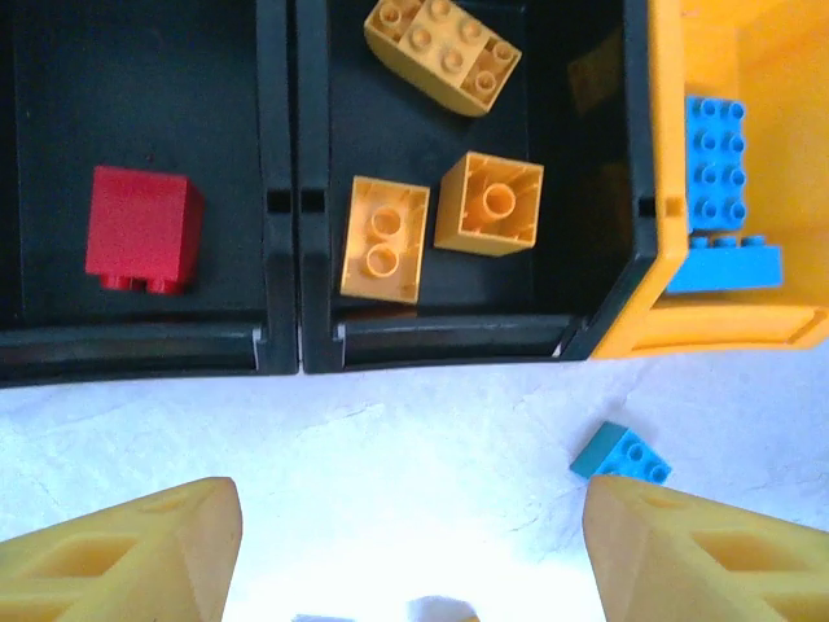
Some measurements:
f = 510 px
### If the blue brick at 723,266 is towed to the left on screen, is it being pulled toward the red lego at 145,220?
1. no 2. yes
2.

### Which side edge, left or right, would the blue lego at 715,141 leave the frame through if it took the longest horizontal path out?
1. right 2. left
2.

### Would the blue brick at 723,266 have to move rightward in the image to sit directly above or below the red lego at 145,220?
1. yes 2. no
2.

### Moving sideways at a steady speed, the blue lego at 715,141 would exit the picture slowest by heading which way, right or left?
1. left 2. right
1.

